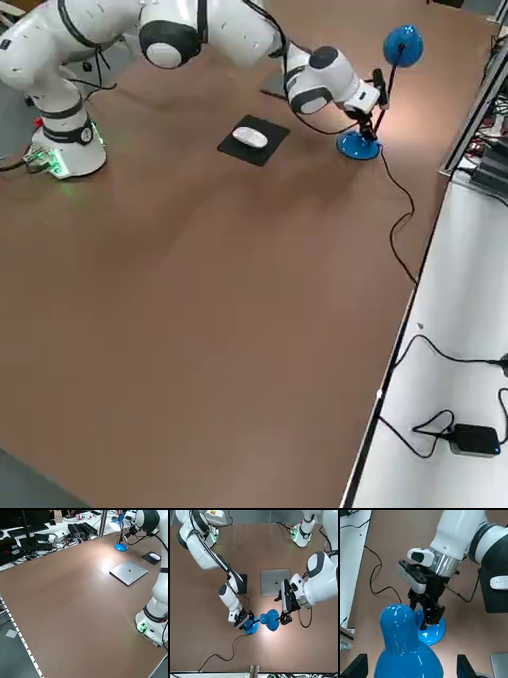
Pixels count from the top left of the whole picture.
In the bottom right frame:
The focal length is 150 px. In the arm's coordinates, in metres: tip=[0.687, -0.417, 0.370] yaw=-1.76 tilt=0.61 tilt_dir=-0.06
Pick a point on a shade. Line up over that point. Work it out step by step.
Shade: at (409, 668)
Where the gripper would land: (420, 665)
Error right in the image ≈ -0.015 m
Error up in the image ≈ -0.005 m
Image right, in the arm's axes = (cos(yaw), sin(yaw)) = (cos(-1.76), sin(-1.76)) = (-0.188, -0.982)
Image up, in the arm's axes = (-sin(yaw), cos(yaw)) = (0.982, -0.188)
Move = error right × image right + error up × image up = -0.015 × (-0.188, -0.982) + (-0.005) × (0.982, -0.188) = (-0.002, 0.016) m
Target = tip + move = (0.687, -0.417) + (-0.002, 0.016) = (0.685, -0.401) m
Length of the move = √((-0.002)² + 0.016²) = 0.016 m
Already lined up (within 0.02 m)? 0.016 < 0.02, so yes
